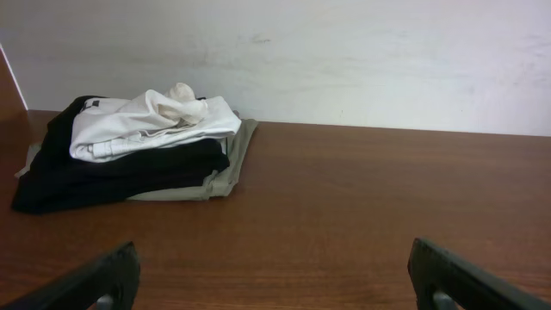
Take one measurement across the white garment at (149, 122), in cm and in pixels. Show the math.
Actual span ≈ 22.4 cm
Edges: (72, 133), (232, 111)
Apparent span = √((232 − 72)² + (133 − 111)²) = 162 px
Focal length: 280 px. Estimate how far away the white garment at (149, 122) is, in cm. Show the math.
Distance = focal length × actual span ÷ apparent span = 280 × 22.4 ÷ 162 = 38.7 cm
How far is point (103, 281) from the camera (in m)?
0.08
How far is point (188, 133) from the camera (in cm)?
38.0
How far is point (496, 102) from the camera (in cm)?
60.6
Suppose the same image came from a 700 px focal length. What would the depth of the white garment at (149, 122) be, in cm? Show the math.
Distance = focal length × actual span ÷ apparent span = 700 × 22.4 ÷ 162 = 96.8 cm
